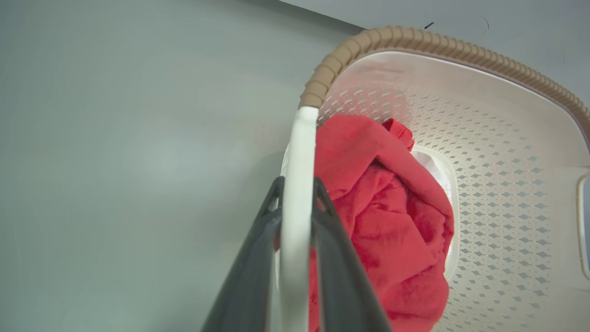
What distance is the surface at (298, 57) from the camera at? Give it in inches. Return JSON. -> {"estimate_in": 12.8}
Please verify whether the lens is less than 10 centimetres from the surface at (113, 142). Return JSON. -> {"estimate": false}
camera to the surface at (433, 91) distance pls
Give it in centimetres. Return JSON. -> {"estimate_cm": 18.0}
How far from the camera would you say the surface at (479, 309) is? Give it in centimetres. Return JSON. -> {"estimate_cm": 23.2}
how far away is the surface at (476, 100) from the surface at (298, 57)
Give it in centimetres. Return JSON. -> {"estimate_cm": 23.0}
